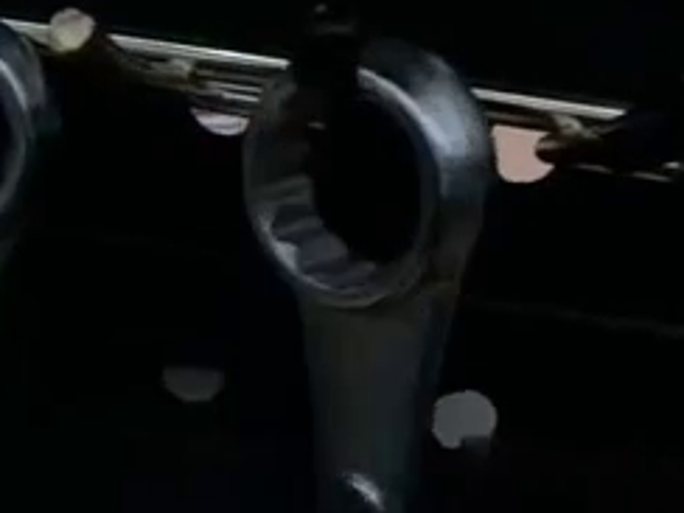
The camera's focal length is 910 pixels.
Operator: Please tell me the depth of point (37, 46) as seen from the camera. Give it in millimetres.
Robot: approximately 91mm
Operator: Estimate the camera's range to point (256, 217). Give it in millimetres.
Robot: approximately 84mm
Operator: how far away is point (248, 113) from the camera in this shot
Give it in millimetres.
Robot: approximately 92mm
